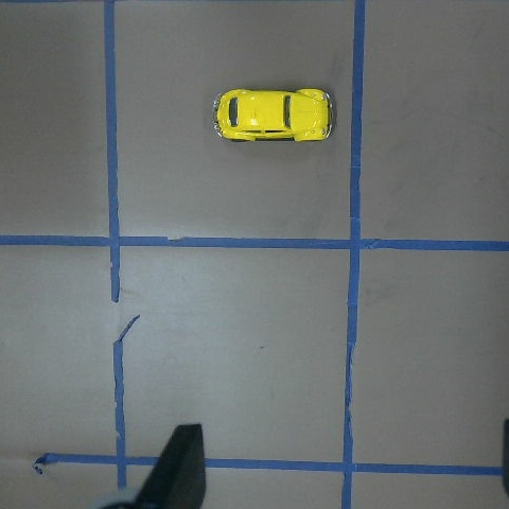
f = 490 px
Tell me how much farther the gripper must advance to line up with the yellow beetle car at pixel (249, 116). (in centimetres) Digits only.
31.0

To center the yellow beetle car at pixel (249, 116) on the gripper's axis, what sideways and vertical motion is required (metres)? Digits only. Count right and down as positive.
(-0.072, -0.151)

